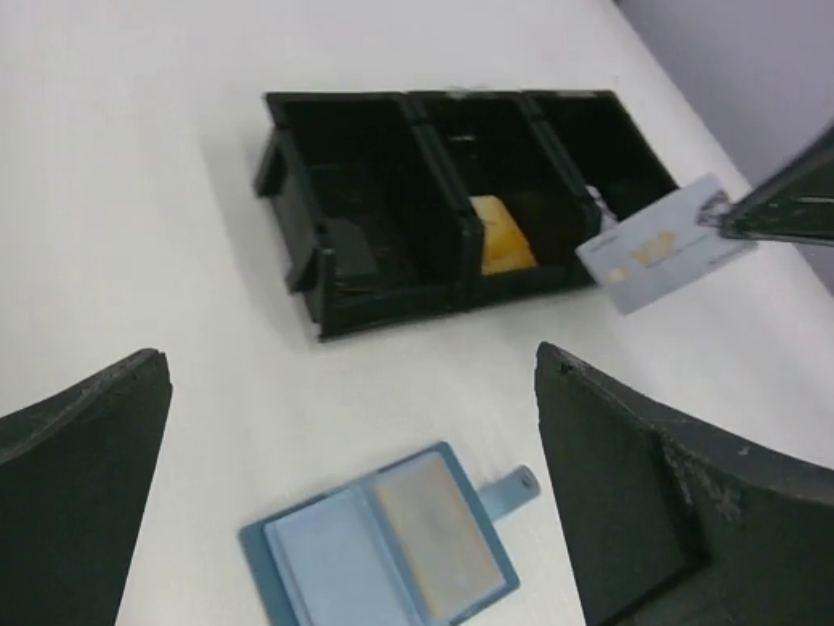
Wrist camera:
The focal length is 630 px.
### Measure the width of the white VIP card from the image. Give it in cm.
roughly 5cm

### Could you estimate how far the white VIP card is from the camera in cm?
roughly 39cm

